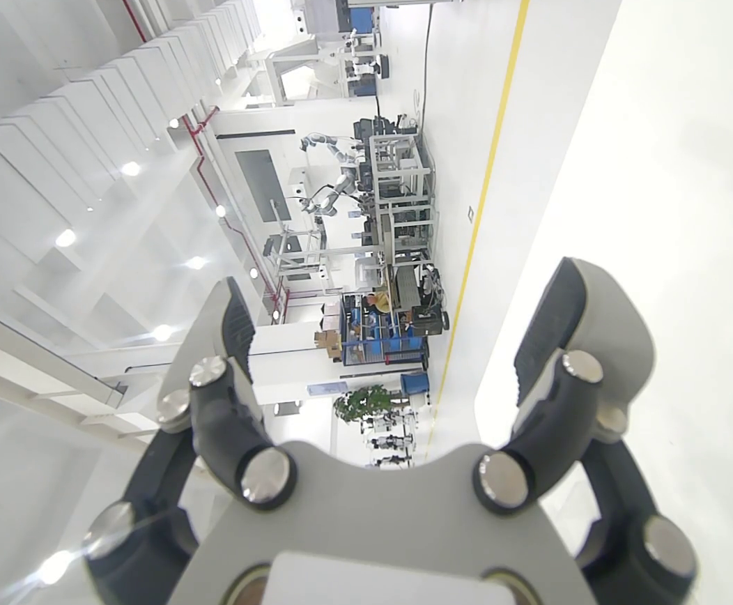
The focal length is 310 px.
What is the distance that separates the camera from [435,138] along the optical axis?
11.551ft

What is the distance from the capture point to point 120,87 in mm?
3490

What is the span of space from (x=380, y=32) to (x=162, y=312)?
6.46 meters

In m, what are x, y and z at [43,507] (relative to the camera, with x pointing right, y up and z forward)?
(-3.675, -2.278, 4.208)

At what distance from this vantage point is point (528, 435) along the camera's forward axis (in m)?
0.07

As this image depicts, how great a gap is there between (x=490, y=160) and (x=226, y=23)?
18.046 feet

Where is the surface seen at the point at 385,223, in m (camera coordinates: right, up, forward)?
(0.278, 1.108, 4.144)

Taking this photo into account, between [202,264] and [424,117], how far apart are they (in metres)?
4.85

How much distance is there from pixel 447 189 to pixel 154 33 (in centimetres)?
473.0

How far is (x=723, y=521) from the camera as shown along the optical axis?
0.22m

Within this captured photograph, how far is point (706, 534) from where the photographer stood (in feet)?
0.78

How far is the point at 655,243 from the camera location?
0.23 metres

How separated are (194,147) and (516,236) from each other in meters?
5.72

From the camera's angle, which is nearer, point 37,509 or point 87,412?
point 37,509

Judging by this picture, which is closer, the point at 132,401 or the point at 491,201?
the point at 491,201

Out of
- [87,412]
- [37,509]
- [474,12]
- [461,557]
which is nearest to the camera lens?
[461,557]

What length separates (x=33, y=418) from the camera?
14.262 feet

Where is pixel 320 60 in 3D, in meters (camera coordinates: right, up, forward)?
(-0.860, 4.574, 5.279)

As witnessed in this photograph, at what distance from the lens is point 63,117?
309.6 centimetres

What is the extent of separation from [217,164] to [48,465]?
4946 millimetres

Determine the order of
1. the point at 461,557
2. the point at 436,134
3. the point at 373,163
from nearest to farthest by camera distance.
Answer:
the point at 461,557 → the point at 436,134 → the point at 373,163

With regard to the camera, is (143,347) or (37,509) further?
(143,347)

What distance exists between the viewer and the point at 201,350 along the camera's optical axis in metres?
0.10
